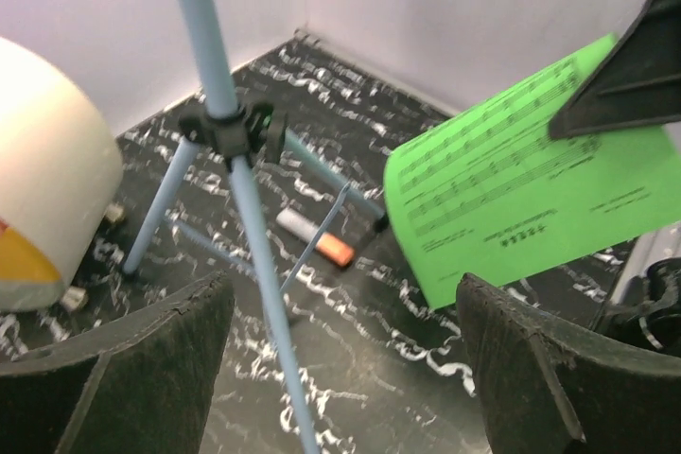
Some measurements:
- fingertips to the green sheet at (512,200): 201 millimeters
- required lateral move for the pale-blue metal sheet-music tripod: left
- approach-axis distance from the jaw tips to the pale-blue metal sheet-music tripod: 128 millimeters
